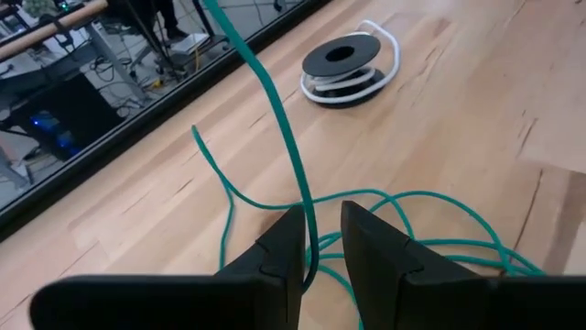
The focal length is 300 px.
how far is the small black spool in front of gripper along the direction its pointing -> 7.2 inches.
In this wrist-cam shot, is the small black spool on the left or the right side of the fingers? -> Right.
